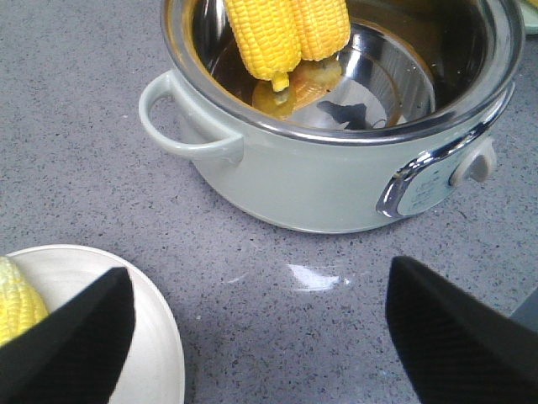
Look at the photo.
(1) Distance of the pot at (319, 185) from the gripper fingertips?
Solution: 144 mm
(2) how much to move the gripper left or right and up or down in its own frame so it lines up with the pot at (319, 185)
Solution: right 38 mm; down 23 mm
